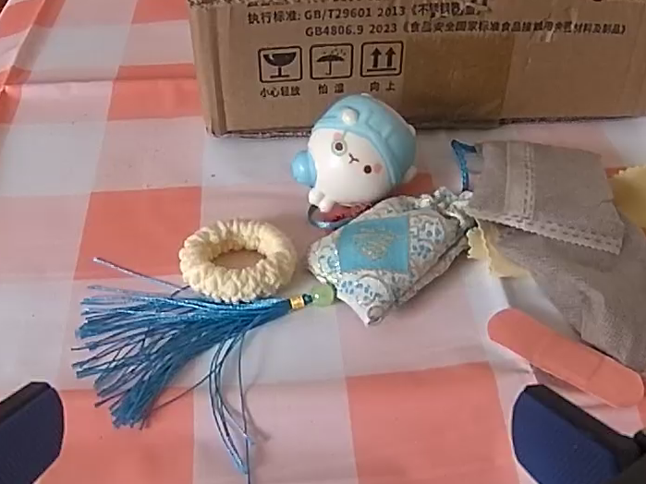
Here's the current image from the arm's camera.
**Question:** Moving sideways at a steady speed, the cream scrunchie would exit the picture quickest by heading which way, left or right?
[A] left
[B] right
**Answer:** A

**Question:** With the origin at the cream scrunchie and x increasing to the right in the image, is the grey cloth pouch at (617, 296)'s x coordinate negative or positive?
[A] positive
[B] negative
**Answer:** A

